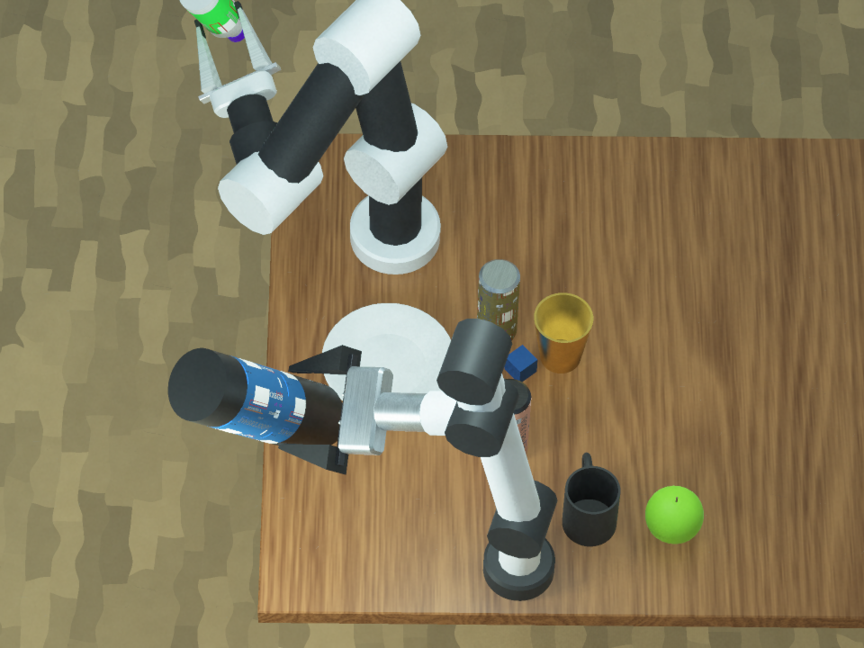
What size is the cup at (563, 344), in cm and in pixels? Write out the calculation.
Physical size ≈ 10.7 cm
Endpoints: (563, 292), (563, 373)
Size in the image = 373 - 292 = 81 px
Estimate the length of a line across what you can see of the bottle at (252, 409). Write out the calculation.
Physical size ≈ 8.7 cm
Endpoints: (245, 436), (265, 366)
Size in the image = √((265 - 245)² + (436 - 366)²) = 73 px
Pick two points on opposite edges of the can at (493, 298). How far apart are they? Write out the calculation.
Physical size ≈ 5.1 cm
Endpoints: (478, 298), (518, 300)
Size in the image = √((518 - 478)² + (300 - 298)²) = 40 px
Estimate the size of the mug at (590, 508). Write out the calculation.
Physical size ≈ 10.2 cm
Endpoints: (586, 546), (595, 466)
Size in the image = √((595 - 586)² + (546 - 466)²) = 81 px
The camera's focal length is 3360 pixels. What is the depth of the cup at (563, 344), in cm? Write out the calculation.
Distance from the camera = focal length · physical size / size in the image = 3360 · 10.7 / 81 = 443.9 cm
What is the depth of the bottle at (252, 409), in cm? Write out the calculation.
Distance from the camera = focal length · physical size / size in the image = 3360 · 8.7 / 73 = 400.4 cm
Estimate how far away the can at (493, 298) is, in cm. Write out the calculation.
Distance from the camera = focal length · physical size / size in the image = 3360 · 5.1 / 40 = 428.4 cm
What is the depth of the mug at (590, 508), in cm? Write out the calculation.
Distance from the camera = focal length · physical size / size in the image = 3360 · 10.2 / 81 = 423.1 cm
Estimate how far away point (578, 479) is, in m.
4.23
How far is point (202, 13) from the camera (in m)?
4.33
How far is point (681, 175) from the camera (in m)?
4.57
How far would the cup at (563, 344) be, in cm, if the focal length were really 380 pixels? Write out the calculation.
Distance from the camera = focal length · physical size / size in the image = 380 · 10.7 / 81 = 50.2 cm
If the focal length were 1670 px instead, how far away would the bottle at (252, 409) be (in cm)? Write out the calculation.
Distance from the camera = focal length · physical size / size in the image = 1670 · 8.7 / 73 = 199.0 cm
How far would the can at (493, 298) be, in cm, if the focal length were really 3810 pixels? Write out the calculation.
Distance from the camera = focal length · physical size / size in the image = 3810 · 5.1 / 40 = 485.8 cm
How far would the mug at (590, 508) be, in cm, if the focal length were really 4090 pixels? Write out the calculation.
Distance from the camera = focal length · physical size / size in the image = 4090 · 10.2 / 81 = 515.0 cm
